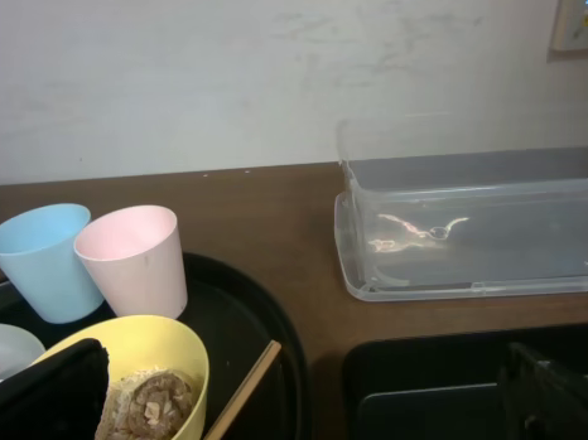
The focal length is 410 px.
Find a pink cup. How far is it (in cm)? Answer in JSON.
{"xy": [125, 230], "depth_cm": 34.1}
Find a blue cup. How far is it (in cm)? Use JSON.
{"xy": [28, 261], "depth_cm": 30.6}
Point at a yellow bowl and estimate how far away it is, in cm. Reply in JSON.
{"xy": [148, 341], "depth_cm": 28.3}
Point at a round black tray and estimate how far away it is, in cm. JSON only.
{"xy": [232, 314], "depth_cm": 33.8}
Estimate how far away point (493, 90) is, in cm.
58.2
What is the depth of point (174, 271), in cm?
32.2
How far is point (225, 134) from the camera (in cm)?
61.5
